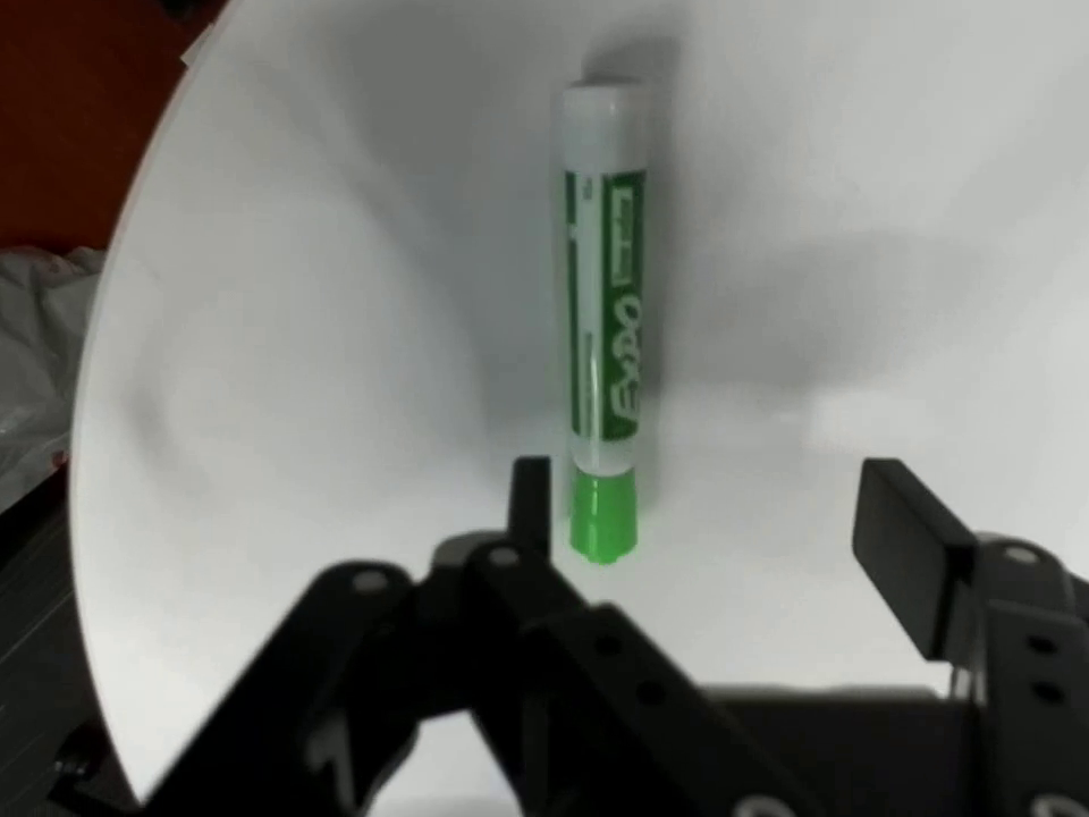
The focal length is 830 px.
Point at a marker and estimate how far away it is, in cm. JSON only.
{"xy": [602, 109], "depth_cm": 18.0}
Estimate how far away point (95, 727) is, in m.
1.30
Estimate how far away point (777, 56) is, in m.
0.18
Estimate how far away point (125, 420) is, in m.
0.23
